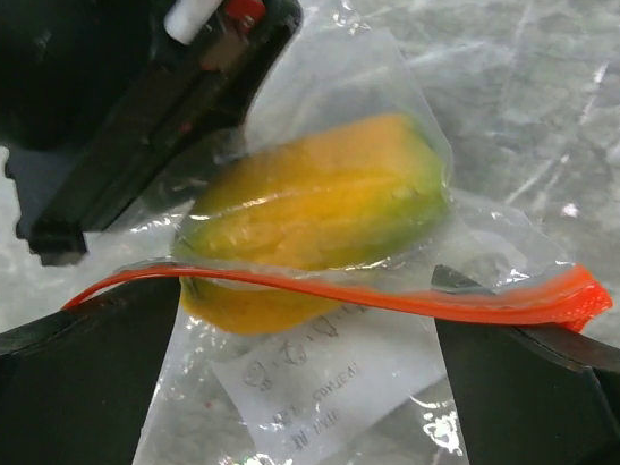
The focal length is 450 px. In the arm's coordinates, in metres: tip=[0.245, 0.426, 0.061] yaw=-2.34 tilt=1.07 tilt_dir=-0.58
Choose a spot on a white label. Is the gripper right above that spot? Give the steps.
White label: pixel (322, 380)
Where the gripper would land: (303, 277)
Gap right in the picture: about -0.010 m (measured parallel to the ground, though from here the point appears right of the landing spot)
Gap up in the picture: about -0.042 m
Picture right, in the arm's axes = (cos(yaw), sin(yaw)) = (cos(-2.34), sin(-2.34)) = (-0.696, -0.718)
Picture up, in the arm's axes = (-sin(yaw), cos(yaw)) = (0.718, -0.696)
Move = gap right * picture right + gap up * picture up = -0.010 * (-0.696, -0.718) + (-0.042) * (0.718, -0.696) = (-0.023, 0.036) m
Goal = tip + move = (0.245, 0.426) + (-0.023, 0.036) = (0.222, 0.462) m
Length of the move = sqrt((-0.023)^2 + 0.036^2) = 0.043 m
Lined up (within 0.02 m)? 0.043 >= 0.02, so no
